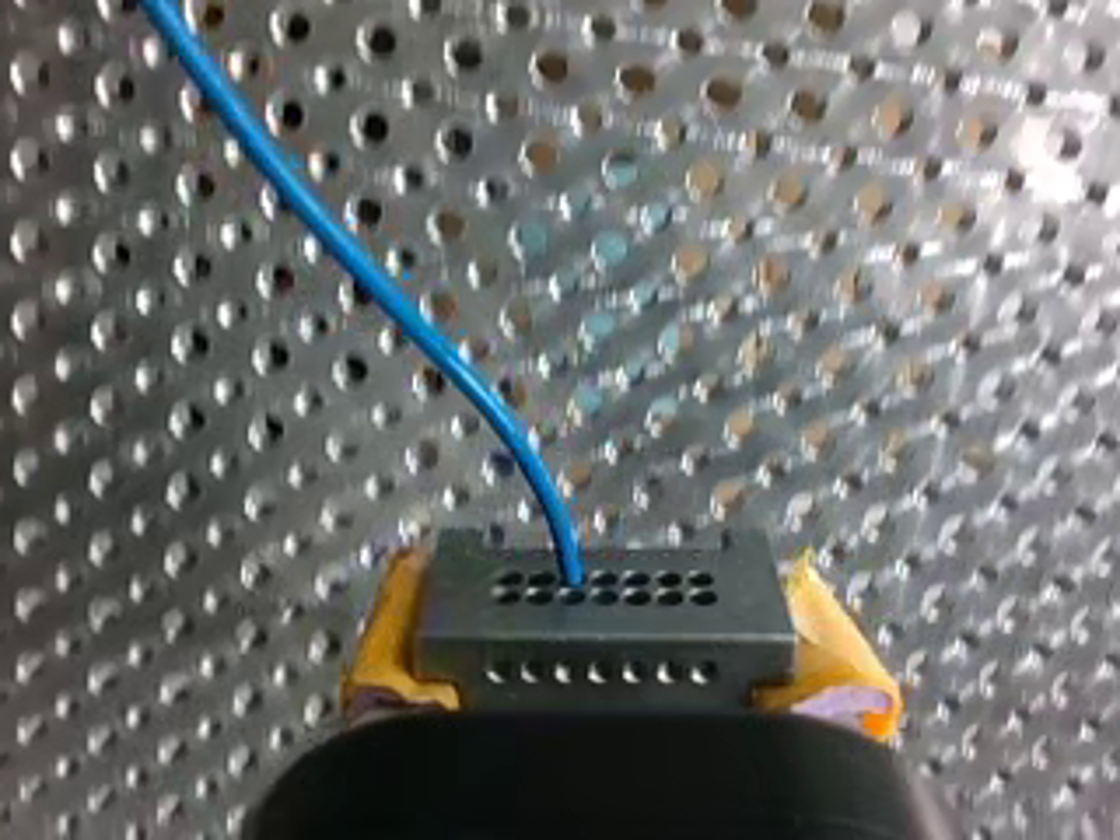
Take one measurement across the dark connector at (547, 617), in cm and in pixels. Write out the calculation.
Actual size ≈ 4.1 cm
Edge pixels: (415, 614), (793, 623)
Size in the image = sqrt((793 - 415)^2 + (623 - 614)^2) = 378 px
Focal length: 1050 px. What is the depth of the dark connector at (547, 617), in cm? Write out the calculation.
Distance from the camera = focal length * actual size / size in the image = 1050 * 4.1 / 378 = 11.4 cm
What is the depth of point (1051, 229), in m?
0.253
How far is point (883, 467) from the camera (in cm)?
27.1
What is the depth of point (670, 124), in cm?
24.7
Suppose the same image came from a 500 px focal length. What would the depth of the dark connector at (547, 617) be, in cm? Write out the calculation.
Distance from the camera = focal length * actual size / size in the image = 500 * 4.1 / 378 = 5.4 cm
